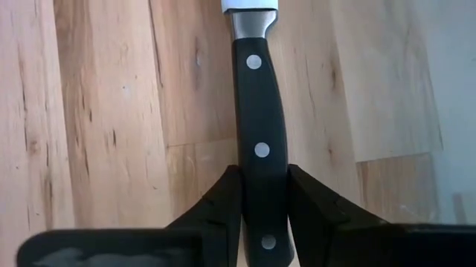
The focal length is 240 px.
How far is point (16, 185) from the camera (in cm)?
9.0
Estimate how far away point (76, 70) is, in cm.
9.1
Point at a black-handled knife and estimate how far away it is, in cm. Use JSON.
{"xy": [253, 14], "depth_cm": 9.4}
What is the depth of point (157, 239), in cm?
3.5
